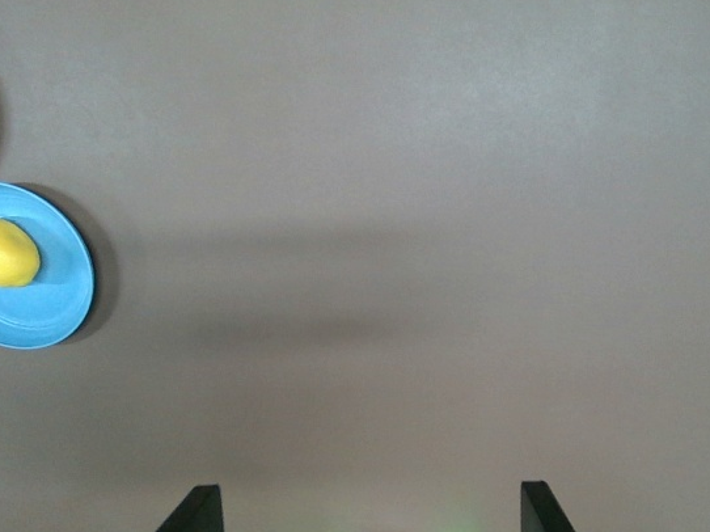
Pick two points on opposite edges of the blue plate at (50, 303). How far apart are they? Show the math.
Physical size ≈ 18.3 cm
Edge pixels: (39, 197), (39, 347)
Size in the image = 347 - 197 = 150 px
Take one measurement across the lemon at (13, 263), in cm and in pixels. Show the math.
Physical size ≈ 7.0 cm
Edge pixels: (13, 223), (13, 286)
Size in the image = 286 - 223 = 63 px
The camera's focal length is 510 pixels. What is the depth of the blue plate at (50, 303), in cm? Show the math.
Distance from the camera = focal length · physical size / size in the image = 510 · 18.3 / 150 = 62.2 cm
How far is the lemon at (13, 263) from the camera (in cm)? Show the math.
Distance from the camera = focal length · physical size / size in the image = 510 · 7.0 / 63 = 56.7 cm
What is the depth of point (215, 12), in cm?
52.0
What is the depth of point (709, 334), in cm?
60.3
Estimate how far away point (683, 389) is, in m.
0.626
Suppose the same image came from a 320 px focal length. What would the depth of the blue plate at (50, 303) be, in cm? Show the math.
Distance from the camera = focal length · physical size / size in the image = 320 · 18.3 / 150 = 39.0 cm
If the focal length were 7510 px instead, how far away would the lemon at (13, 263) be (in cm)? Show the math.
Distance from the camera = focal length · physical size / size in the image = 7510 · 7.0 / 63 = 834.4 cm
